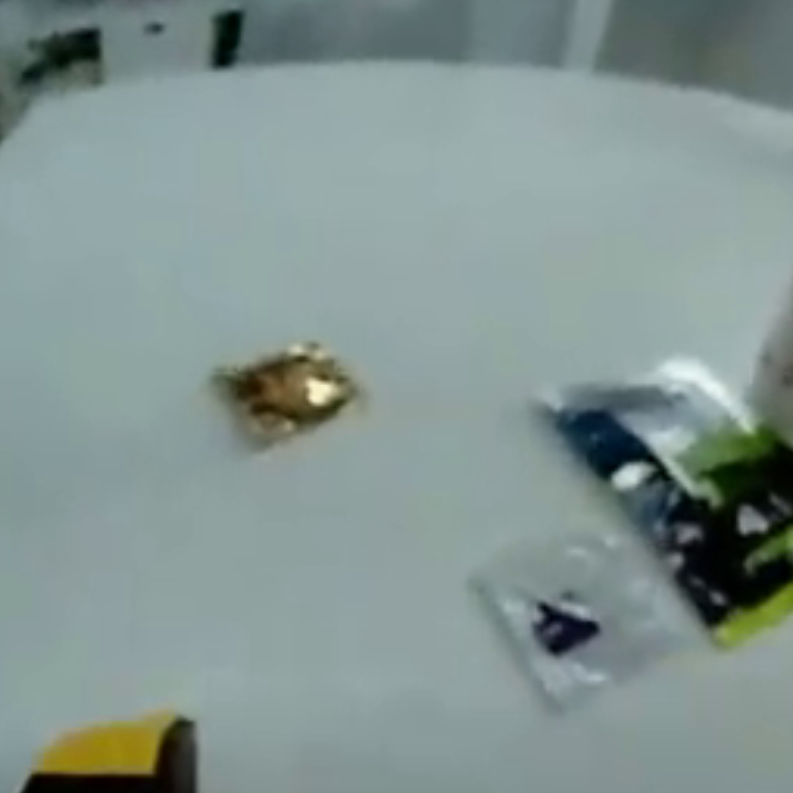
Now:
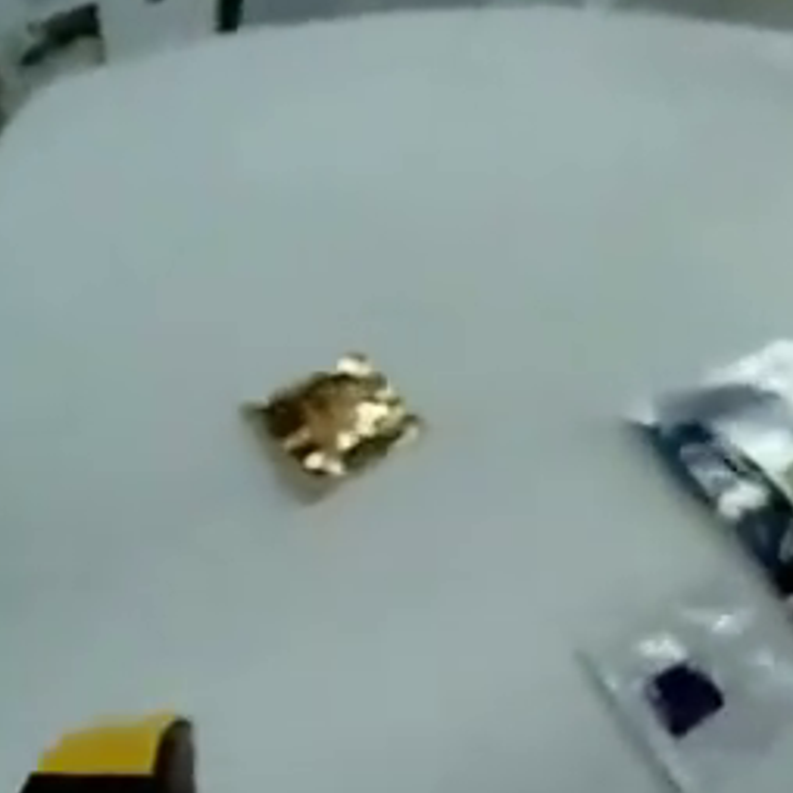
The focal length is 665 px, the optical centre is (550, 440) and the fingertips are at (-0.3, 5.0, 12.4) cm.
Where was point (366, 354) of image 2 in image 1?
[319, 343]
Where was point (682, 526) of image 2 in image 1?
[578, 492]
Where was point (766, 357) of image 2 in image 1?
[675, 368]
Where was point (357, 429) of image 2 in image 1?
[308, 398]
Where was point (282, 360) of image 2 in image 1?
[248, 341]
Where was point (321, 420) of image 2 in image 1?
[278, 388]
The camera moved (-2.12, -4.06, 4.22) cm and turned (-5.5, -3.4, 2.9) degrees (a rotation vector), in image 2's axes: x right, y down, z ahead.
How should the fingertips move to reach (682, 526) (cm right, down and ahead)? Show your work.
In image 1: (578, 492)
Lens distortion: small
Corrected for the turn = (578, 492) rotated by (5.5, 3.4, -2.9) degrees = (619, 426)
Shift in y = 426 - 526 = -100 px
Pixels from centre = 426 - 440 = -14 px
Depth = (focal length * move down - pixels from centre * move ahead) / shift = (665 * (-4.06) - (-14) * 4.22) / (-100) = (-2699.9 - (-59.08)) / (-100) = -2640.82 / (-100) = 26.4 cm
Right of the camera = (x - centre x) * depth / focal length = (682 - 550) * 26.4 / 665 = 5.2 cm
Down from the camera = (y - centre y) * depth / focal length = (526 - 440) * 26.4 / 665 = 3.4 cm
From the fingertips = (right, down, depth) - fingertips = (5.2, 3.4, 26.4) - (-0.3, 5.0, 12.4) = (5.5, -1.6, 14.0) cm
Would the fingertips close on that exact spot? no
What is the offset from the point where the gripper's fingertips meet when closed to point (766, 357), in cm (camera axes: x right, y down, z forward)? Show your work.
In image 1: (675, 368)
Lens distortion: small
Corrected for the turn = (675, 368) rotated by (5.5, 3.4, -2.9) degrees = (713, 294)
Shift in y = 294 - 357 = -63 px
Pixels from centre = 294 - 440 = -146 px
Depth = (focal length * move down - pixels from centre * move ahead) / shift = (665 * (-4.06) - (-146) * 4.22) / (-63) = (-2699.9 - (-616.12)) / (-63) = -2083.78 / (-63) = 33.1 cm
Right of the camera: about 11.2 cm
Down from the camera: about -4.3 cm
From the fingertips = (right, down, depth) - fingertips = (11.2, -4.3, 33.1) - (-0.3, 5.0, 12.4) = (11.5, -9.3, 20.7) cm
Would the fingertips close on that exact spot? no
